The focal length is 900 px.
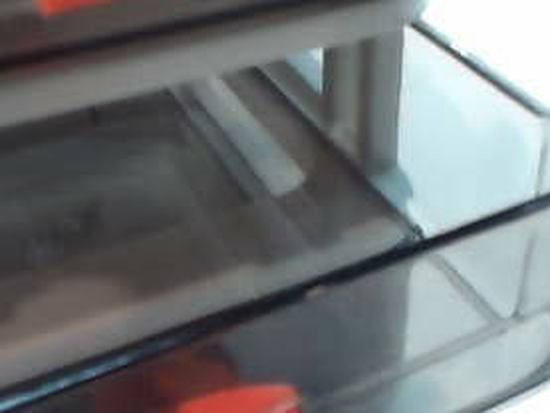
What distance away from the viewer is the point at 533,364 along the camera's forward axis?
216mm

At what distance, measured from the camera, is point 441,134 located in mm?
303

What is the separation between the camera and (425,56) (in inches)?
13.74

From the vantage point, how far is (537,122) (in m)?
0.308
